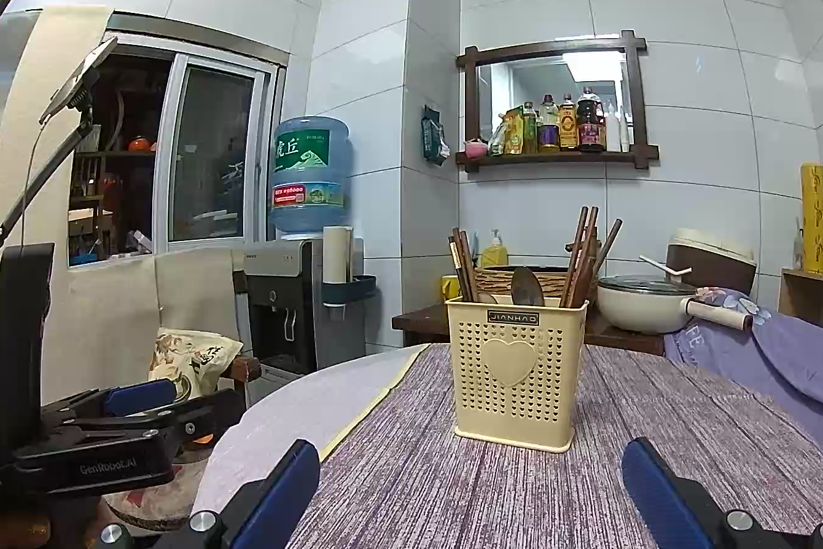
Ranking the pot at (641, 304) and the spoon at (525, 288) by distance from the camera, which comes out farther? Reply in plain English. Depth comparison of the pot at (641, 304) and the spoon at (525, 288): the farther is the pot.
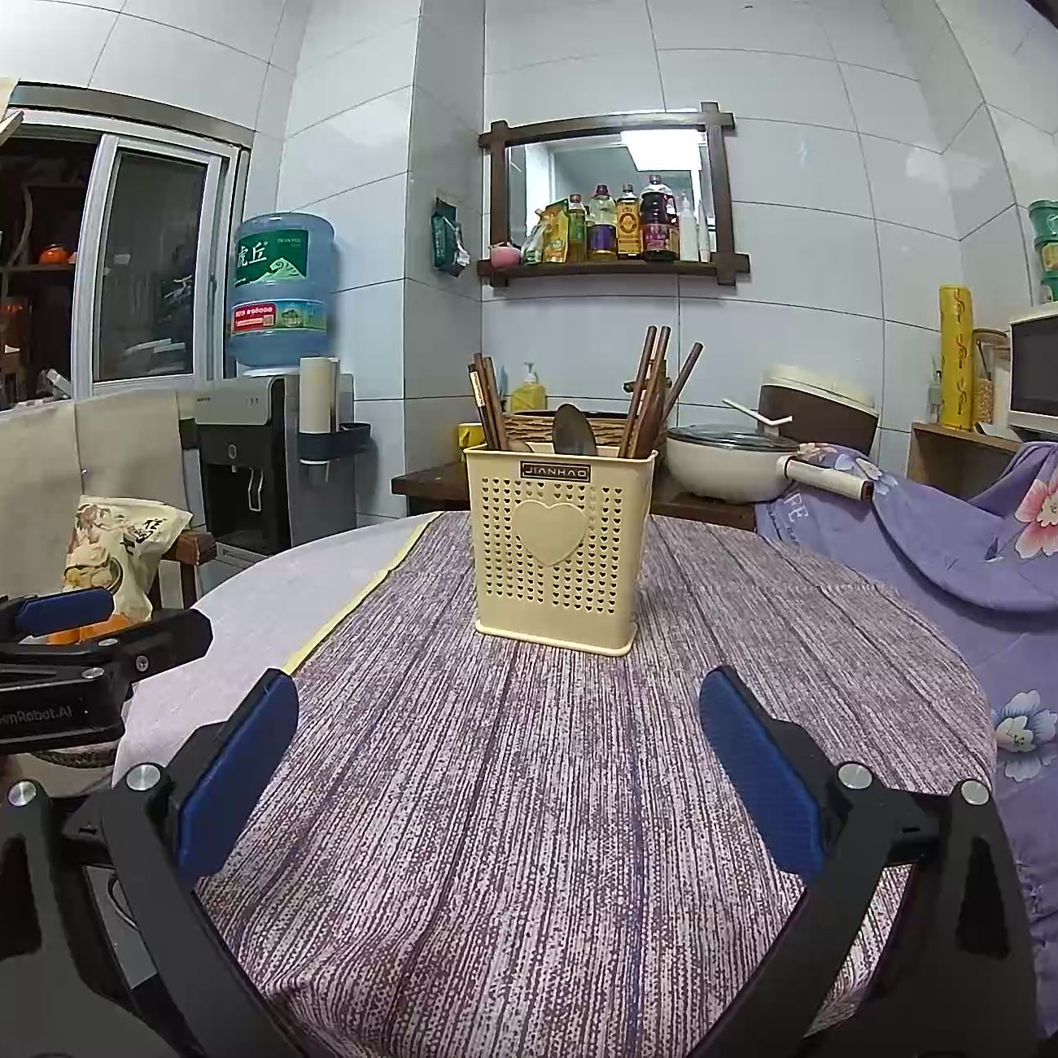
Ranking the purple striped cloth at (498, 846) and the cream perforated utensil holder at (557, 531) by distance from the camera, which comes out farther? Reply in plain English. Depth comparison of the purple striped cloth at (498, 846) and the cream perforated utensil holder at (557, 531): the farther is the cream perforated utensil holder.
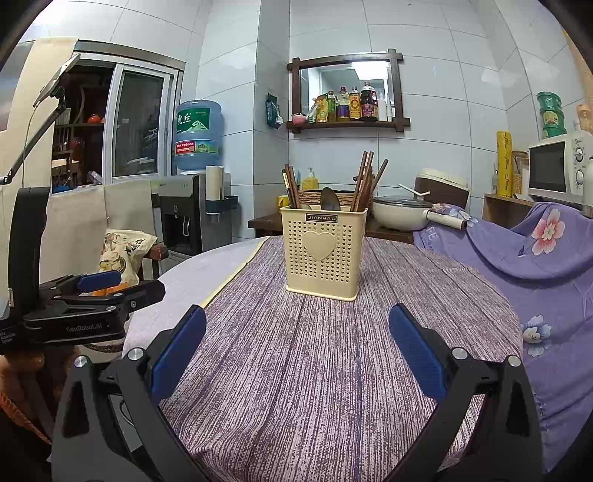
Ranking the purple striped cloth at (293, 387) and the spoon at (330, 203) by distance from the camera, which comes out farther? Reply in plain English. Depth comparison of the purple striped cloth at (293, 387) and the spoon at (330, 203): the farther is the spoon.
